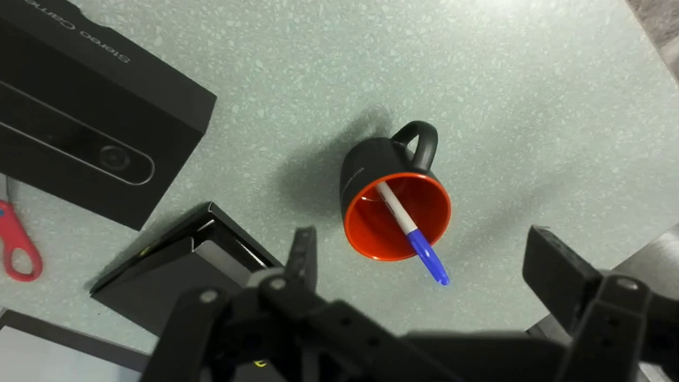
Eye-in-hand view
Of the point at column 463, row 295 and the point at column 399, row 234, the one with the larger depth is the point at column 463, row 295.
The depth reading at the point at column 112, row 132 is 26.4 cm.
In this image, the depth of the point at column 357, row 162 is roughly 34.3 cm.
